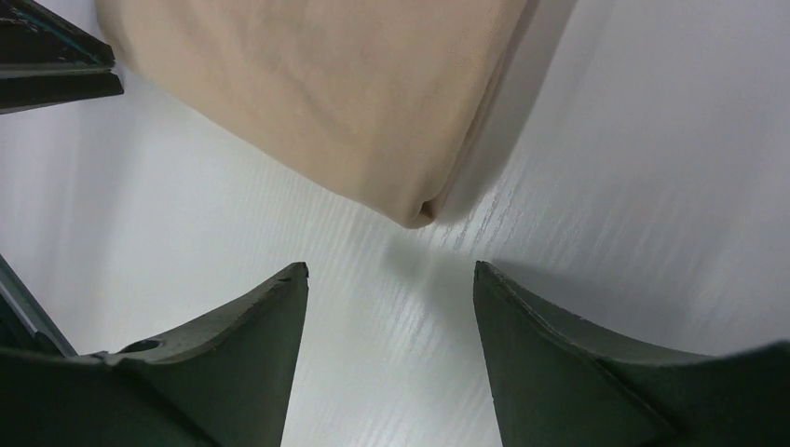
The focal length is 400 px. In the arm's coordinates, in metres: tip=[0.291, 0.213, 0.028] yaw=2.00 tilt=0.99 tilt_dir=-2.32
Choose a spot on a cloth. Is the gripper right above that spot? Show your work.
Cloth: at (349, 83)
Where the gripper would land: (414, 266)
Error right in the picture ≈ -0.023 m
Error up in the picture ≈ 0.077 m
Picture right, in the arm's axes = (cos(yaw), sin(yaw)) = (cos(2.00), sin(2.00)) = (-0.416, 0.909)
Picture up, in the arm's axes = (-sin(yaw), cos(yaw)) = (-0.909, -0.416)
Move = error right × picture right + error up × picture up = -0.023 × (-0.416, 0.909) + 0.077 × (-0.909, -0.416) = (-0.060, -0.053) m
Goal = tip + move = (0.291, 0.213) + (-0.060, -0.053) = (0.231, 0.160) m
Distance to move = √((-0.060)² + (-0.053)²) = 0.080 m
Lined up (within 0.02 m)? 0.080 ≥ 0.02, so no
